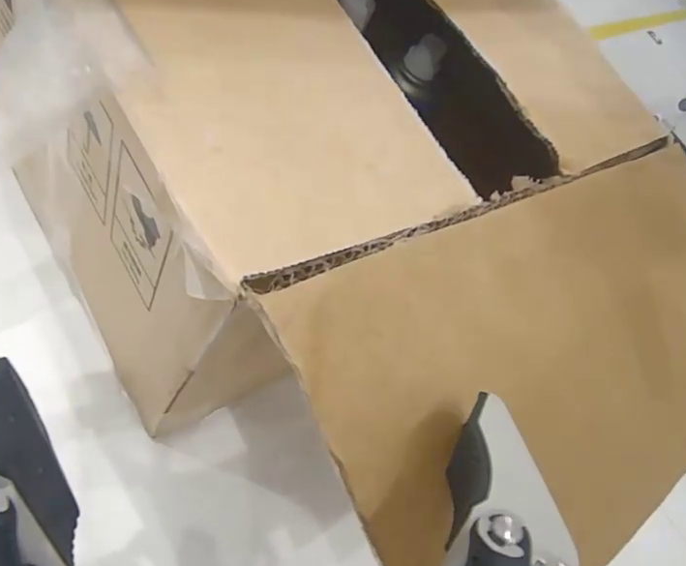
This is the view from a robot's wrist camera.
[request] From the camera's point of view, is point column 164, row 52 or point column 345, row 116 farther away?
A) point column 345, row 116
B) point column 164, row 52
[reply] A
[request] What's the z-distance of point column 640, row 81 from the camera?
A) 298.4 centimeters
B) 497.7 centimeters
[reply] A
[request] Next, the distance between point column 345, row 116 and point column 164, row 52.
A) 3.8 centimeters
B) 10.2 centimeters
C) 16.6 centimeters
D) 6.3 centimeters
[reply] D
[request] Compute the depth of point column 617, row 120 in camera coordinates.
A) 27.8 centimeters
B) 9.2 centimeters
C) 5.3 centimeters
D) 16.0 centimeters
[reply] A
